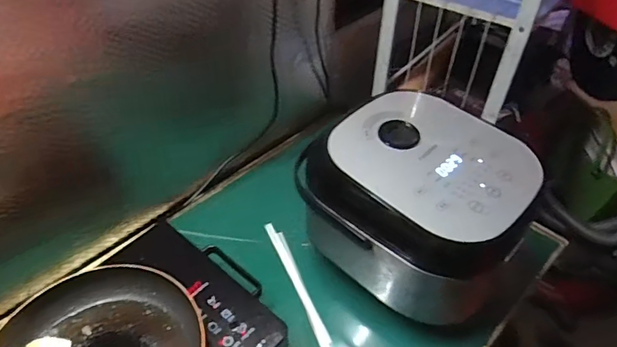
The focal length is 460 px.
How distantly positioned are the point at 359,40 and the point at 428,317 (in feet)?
2.497

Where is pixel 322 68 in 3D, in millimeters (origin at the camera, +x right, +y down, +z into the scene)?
(32, -249, 1078)

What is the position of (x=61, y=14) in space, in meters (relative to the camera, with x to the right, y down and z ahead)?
(-0.322, -0.208, 0.593)

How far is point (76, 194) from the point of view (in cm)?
92.8

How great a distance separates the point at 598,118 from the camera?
4.337 feet

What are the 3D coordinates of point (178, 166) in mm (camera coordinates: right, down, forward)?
(-273, -14, 955)

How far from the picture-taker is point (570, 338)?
5.234 ft

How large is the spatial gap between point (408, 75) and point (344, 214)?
1.737 ft

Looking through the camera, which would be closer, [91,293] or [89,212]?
[91,293]

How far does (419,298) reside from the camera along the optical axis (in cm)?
64.5

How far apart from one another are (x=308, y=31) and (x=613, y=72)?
0.705 m

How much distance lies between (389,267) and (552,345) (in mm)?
1319

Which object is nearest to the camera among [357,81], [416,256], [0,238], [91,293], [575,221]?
[416,256]

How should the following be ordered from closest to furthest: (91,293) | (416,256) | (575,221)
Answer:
(416,256), (91,293), (575,221)

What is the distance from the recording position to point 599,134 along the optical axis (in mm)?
1339

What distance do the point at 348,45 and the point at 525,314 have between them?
117.1cm

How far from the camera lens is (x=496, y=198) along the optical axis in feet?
1.988

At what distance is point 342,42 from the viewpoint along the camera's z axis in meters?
1.220

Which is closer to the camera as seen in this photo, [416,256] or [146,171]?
[416,256]

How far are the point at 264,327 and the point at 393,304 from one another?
7.70 inches

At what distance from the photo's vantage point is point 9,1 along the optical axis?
0.548 metres

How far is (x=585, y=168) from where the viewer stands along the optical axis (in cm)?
142.6

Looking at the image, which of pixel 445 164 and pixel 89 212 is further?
pixel 89 212
